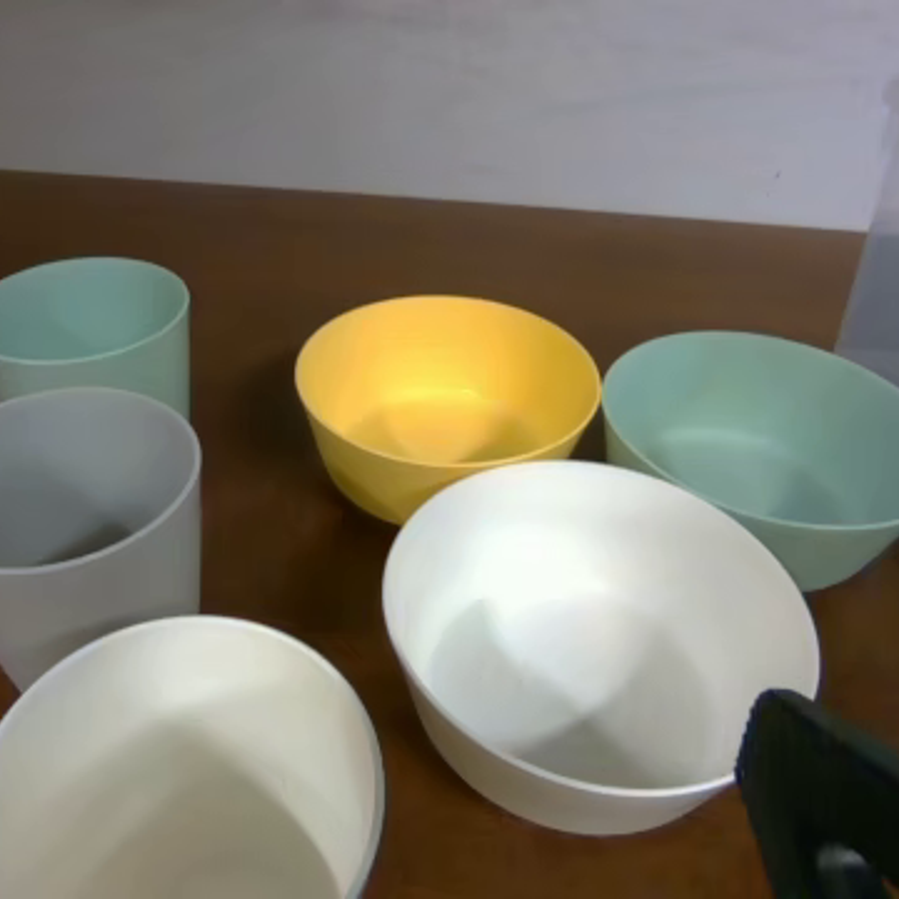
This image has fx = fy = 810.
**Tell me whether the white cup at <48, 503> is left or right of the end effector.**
left

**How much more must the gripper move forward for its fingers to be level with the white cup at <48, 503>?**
15.4 cm

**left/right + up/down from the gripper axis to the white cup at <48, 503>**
left: 10.1 cm, down: 5.6 cm

